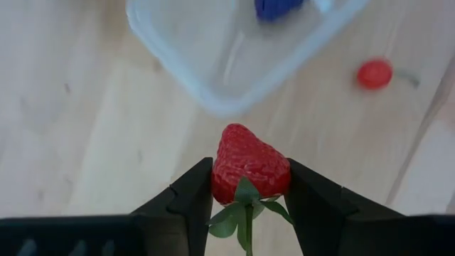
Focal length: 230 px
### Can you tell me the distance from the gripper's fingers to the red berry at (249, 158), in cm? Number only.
1.9

